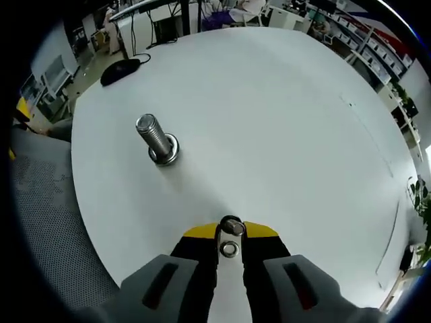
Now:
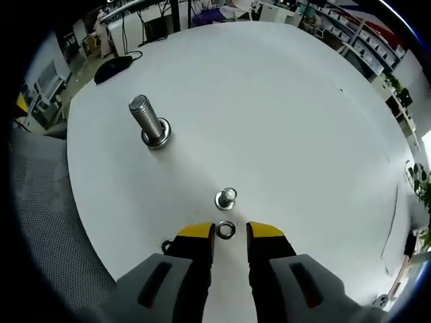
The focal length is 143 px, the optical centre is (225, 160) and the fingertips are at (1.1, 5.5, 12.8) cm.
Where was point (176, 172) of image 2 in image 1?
[185, 190]
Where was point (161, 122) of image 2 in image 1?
[169, 139]
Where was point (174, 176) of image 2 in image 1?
[183, 193]
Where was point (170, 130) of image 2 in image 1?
[178, 147]
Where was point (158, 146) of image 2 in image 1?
[166, 163]
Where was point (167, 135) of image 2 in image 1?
[175, 153]
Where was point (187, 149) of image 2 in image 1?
[196, 165]
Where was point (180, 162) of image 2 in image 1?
[188, 179]
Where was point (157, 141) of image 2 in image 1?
[166, 158]
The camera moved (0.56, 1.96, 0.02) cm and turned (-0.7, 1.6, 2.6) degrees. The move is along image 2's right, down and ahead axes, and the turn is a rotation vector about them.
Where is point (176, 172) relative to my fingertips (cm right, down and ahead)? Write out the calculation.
Match in image 1: (185, 190)
Lens distortion: small
With the camera's turn undone = (185, 190) rotated by (0.7, -1.6, -2.6) degrees = (182, 190)
Disparity in y = 190 - 172 = 18 px
Pixels from centre = 190 - 160 = 30 px
Depth = (focal length · move down - pixels from centre · move ahead) / disparity = (143 · 1.96 - 30 · 0.02) / 18 = (280.28 - 0.6) / 18 = 279.68 / 18 = 15.5 cm
Right of the camera ≈ -5.5 cm
Down from the camera ≈ 1.4 cm
Offset = (right, down, depth) - fingertips = (-5.5, 1.4, 15.5) - (1.1, 5.5, 12.8) = (-6.6, -4.1, 2.7) cm
Would closing now pinch that exact spot? no
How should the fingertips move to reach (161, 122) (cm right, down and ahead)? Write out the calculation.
Match in image 1: (169, 139)
Lens distortion: too large to triangulate
Estimated depth ≈ 14.8 cm
Right of the camera ≈ -7.4 cm
Down from the camera ≈ -4.3 cm
Offset = (right, down, depth) - fingertips = (-7.4, -4.3, 14.8) - (1.1, 5.5, 12.8) = (-8.5, -9.8, 2.0) cm
Would closing now pinch that exact spot? no
